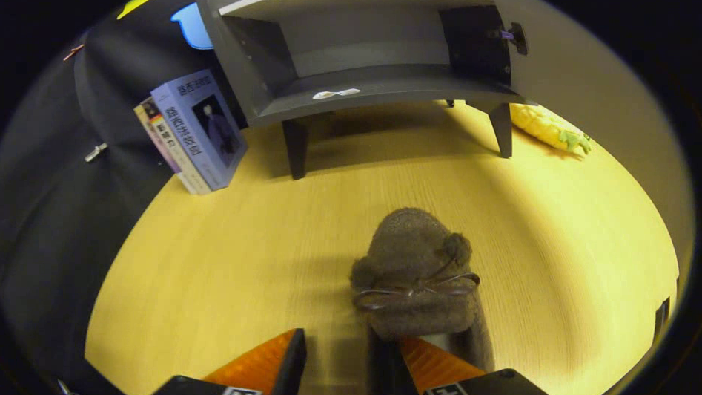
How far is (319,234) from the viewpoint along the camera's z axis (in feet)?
0.899

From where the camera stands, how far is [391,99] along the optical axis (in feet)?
0.869

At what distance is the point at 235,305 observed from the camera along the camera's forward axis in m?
0.213

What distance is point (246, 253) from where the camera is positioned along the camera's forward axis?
0.887 feet

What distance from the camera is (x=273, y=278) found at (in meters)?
0.235

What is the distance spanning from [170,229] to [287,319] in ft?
1.048

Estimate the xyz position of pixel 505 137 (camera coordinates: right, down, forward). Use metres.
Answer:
(0.232, -0.113, 0.305)

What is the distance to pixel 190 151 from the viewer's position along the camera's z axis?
1.119 feet

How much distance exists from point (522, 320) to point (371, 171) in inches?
11.45

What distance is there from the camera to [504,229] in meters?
0.228

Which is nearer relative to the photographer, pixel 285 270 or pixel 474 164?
pixel 285 270

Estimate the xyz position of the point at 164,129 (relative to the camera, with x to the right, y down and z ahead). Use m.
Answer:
(-0.299, -0.143, 0.297)

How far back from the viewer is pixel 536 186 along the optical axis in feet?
0.877

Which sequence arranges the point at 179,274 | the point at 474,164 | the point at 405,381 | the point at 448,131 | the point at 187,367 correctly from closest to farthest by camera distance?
the point at 405,381 → the point at 187,367 → the point at 179,274 → the point at 474,164 → the point at 448,131

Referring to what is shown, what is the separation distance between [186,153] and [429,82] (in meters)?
0.396

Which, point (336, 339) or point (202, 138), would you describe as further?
point (202, 138)

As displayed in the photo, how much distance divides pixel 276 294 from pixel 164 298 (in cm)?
18.5

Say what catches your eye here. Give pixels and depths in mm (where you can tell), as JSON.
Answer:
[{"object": "brown fuzzy slipper", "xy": [414, 273]}, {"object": "shoe cabinet", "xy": [372, 85], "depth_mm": 298}, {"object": "yellow pineapple toy", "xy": [548, 128]}]
